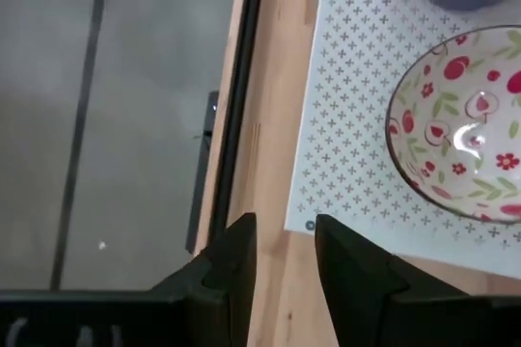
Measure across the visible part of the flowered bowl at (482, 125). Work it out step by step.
Real size ≈ 11.6 cm
Opposite edges: (478, 29), (478, 219)
Size in the image = 219 - 29 = 190 px
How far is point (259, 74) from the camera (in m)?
0.455
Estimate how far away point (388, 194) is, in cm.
26.5
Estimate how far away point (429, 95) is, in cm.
22.5
